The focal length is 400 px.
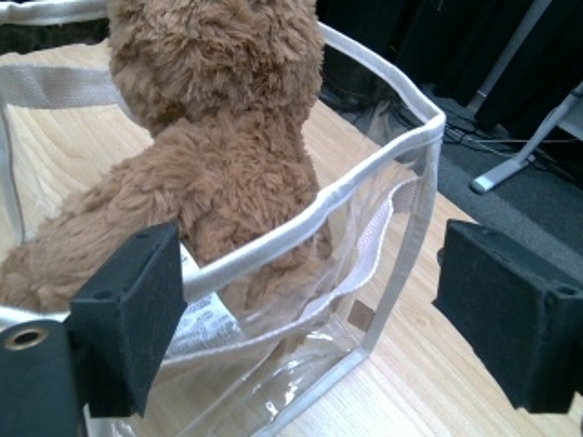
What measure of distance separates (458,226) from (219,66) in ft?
0.47

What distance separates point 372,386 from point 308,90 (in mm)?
234

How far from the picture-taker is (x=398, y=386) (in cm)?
32.4

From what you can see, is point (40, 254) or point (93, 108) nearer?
point (40, 254)

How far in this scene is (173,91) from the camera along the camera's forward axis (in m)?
0.19

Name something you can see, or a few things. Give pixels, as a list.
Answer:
- white label (203,323)

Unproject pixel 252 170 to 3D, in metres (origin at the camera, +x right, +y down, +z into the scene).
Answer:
(-0.020, -0.025, 0.202)

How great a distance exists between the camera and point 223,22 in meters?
0.18

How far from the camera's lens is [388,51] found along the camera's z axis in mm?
1705

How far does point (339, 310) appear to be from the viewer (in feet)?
1.09

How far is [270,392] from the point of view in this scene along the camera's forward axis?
0.30 m

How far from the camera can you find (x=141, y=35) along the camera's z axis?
0.18m

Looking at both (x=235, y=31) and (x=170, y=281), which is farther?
(x=235, y=31)

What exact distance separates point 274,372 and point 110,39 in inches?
9.85

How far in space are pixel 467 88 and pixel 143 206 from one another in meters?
2.33

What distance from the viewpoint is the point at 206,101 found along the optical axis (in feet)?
0.65

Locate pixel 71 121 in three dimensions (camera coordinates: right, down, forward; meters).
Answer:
(-0.247, -0.110, 0.436)

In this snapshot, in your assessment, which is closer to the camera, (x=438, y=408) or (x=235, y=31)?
(x=235, y=31)
